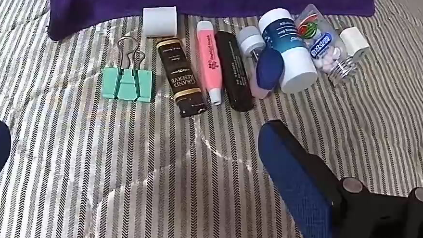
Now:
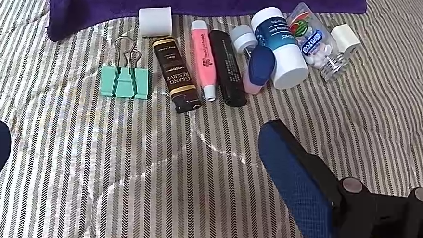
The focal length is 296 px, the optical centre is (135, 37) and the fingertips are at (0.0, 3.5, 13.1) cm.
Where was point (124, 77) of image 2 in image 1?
[126, 79]
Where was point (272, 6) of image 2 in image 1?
[280, 7]
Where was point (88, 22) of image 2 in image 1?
[90, 21]
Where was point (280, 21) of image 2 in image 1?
[289, 23]
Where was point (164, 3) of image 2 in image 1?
[169, 3]
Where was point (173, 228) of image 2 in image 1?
[176, 237]
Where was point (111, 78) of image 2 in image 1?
[113, 80]
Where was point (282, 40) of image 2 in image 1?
[290, 42]
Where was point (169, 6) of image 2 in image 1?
[174, 6]
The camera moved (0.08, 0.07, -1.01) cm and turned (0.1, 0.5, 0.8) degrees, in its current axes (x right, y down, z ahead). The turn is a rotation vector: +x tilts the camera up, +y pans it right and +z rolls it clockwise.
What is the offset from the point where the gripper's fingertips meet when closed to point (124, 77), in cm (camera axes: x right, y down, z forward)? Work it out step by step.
Match in image 1: (126, 79)
Lens distortion: small
With the camera's turn undone = (126, 79) rotated by (-0.1, -0.5, -0.8) degrees = (124, 80)
Parallax in y = 80 − 77 = 3 px, too small to triangulate
Depth by eye ≈ 25.2 cm
Right of the camera = (x − centre x) × depth ÷ focal length = (124 − 135) × 25.2 ÷ 296 = -0.9 cm
Down from the camera = (y − centre y) × depth ÷ focal length = (77 − 37) × 25.2 ÷ 296 = 3.4 cm
Offset = (right, down, depth) − fingertips = (-0.9, 3.4, 25.2) − (0.0, 3.5, 13.1) = (-0.9, -0.1, 12.1) cm
Would the fingertips close on that exact spot? no
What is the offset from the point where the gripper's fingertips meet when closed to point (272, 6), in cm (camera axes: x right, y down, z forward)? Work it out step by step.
Match in image 1: (280, 7)
Lens distortion: too large to triangulate
Depth by eye ≈ 30.0 cm
Right of the camera ≈ 15.0 cm
Down from the camera ≈ -3.5 cm
Offset = (right, down, depth) − fingertips = (15.0, -3.5, 30.0) − (0.0, 3.5, 13.1) = (15.0, -7.0, 16.9) cm
Would the fingertips close on that exact spot? no
